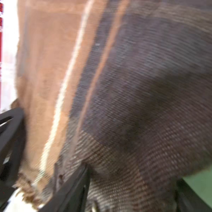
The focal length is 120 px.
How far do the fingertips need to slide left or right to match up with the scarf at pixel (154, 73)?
Should be 1.9 cm to the right.

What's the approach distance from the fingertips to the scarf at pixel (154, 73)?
It's 1.0 cm.

